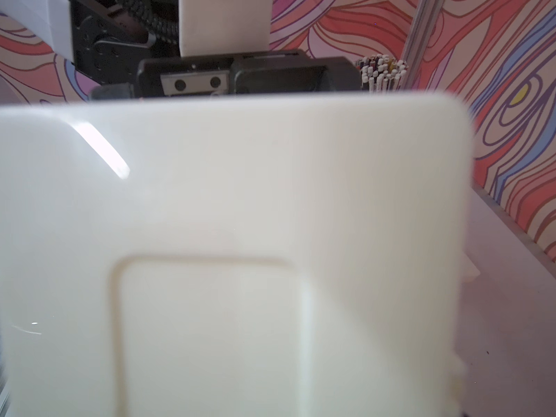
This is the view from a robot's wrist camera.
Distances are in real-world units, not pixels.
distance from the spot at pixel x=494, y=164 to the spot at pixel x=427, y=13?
0.348 m

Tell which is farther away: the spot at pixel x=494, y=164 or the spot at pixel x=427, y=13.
The spot at pixel x=427, y=13

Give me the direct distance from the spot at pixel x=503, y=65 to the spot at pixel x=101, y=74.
0.599 m

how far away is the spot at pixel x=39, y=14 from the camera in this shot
0.168 m

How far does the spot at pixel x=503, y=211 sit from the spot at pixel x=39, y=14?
0.666 m

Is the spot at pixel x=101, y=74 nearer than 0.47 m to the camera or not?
Yes

